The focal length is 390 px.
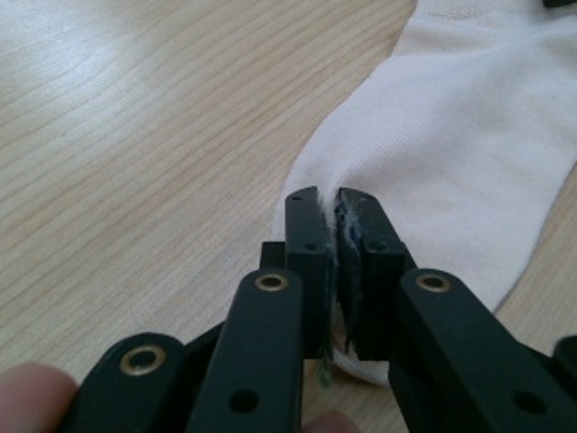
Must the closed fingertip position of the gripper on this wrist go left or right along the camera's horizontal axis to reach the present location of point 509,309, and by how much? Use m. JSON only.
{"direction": "right", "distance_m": 0.049}

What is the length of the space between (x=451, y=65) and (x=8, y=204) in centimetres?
15.9

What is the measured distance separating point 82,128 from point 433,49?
136mm

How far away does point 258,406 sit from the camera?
47 millimetres

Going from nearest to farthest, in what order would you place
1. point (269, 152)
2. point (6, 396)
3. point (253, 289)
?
point (6, 396) < point (253, 289) < point (269, 152)

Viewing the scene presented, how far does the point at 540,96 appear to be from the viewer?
0.475 feet

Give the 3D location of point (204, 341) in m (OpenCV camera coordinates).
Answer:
(-0.015, 0.022, 0.069)

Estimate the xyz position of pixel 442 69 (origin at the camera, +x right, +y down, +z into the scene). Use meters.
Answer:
(0.058, -0.055, 0.146)

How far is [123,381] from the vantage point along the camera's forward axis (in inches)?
2.14

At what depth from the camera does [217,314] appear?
0.341ft

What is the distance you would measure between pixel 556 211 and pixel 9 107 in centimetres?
18.9

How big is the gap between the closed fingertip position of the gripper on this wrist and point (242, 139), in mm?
47

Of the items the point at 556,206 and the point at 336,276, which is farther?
the point at 556,206

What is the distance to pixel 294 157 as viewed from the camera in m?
0.130

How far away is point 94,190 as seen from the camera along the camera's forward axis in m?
0.122

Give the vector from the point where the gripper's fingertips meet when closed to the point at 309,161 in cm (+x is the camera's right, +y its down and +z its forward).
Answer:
(-0.3, -2.5, 0.8)

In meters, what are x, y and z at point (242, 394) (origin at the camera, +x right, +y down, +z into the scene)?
(-0.006, 0.022, 0.049)

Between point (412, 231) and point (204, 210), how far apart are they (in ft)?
0.199

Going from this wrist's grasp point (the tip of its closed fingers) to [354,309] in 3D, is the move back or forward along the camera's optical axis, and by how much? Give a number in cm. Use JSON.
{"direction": "back", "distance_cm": 3.5}

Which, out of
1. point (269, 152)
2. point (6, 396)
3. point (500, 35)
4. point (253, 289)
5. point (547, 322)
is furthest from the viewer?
point (500, 35)

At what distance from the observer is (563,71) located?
152 mm

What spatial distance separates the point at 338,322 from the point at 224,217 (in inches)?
1.94

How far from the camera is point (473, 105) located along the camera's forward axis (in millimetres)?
129

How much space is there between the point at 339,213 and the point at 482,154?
5.8 centimetres

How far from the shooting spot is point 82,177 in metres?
0.124

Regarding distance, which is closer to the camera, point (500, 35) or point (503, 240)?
point (503, 240)

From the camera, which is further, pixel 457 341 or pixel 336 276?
pixel 336 276
